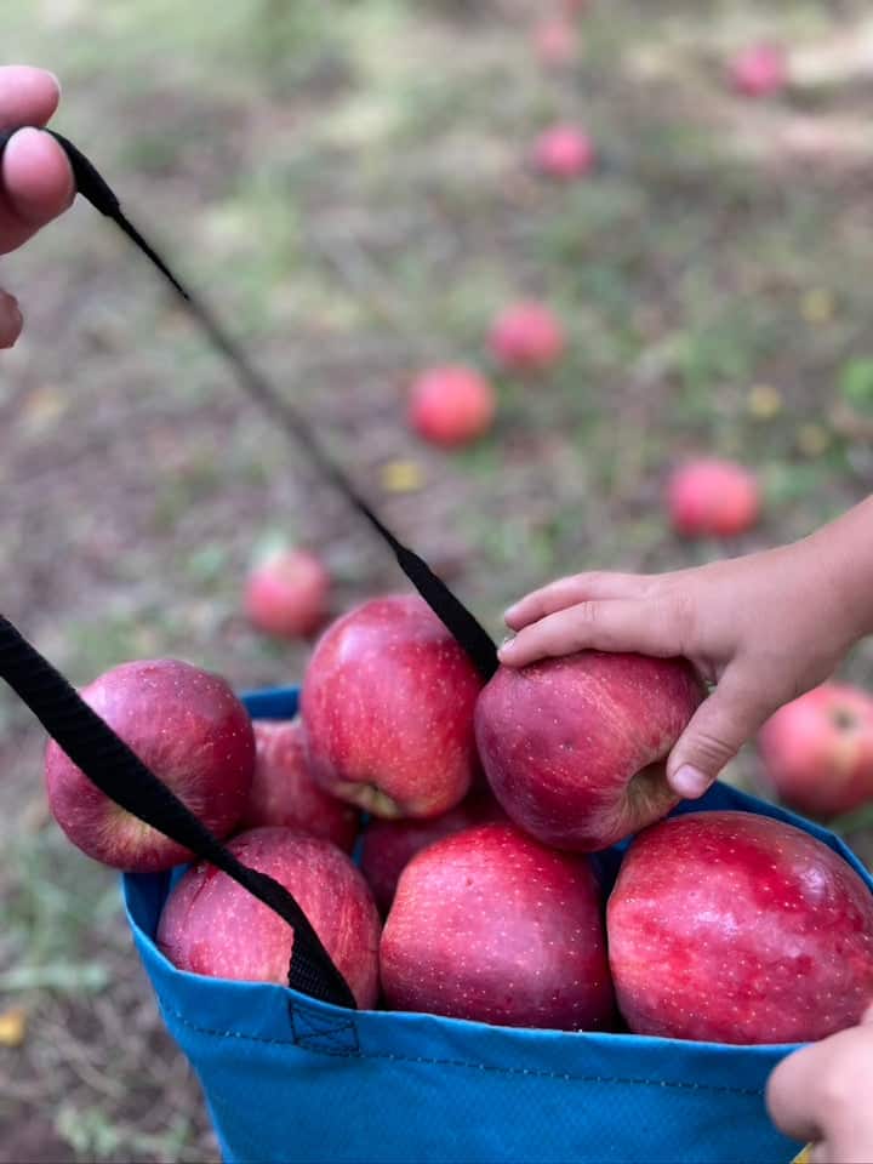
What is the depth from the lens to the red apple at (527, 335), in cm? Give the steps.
Edge pixels: (490, 338), (563, 338)
Physical span across the view ~ 6.8 cm
Apparent span = 563 - 490 = 73 px
Focal length ~ 1050 px
Depth = focal length * physical span / apparent span = 1050 * 6.8 / 73 = 97.8 cm
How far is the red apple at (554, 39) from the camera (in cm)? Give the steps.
Edge pixels: (556, 18), (556, 67)
Physical span across the view ~ 7.5 cm
Apparent span = 67 - 18 = 49 px
Depth = focal length * physical span / apparent span = 1050 * 7.5 / 49 = 160.7 cm
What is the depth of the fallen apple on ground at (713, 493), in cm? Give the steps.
Edge pixels: (667, 498), (760, 498)
Physical span across the view ~ 7.1 cm
Apparent span = 760 - 667 = 93 px
Depth = focal length * physical span / apparent span = 1050 * 7.1 / 93 = 80.2 cm
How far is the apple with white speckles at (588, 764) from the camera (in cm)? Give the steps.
Edge pixels: (476, 702), (701, 702)
Physical span across the view ~ 7.5 cm
Apparent span = 701 - 476 = 225 px
Depth = focal length * physical span / apparent span = 1050 * 7.5 / 225 = 35.0 cm
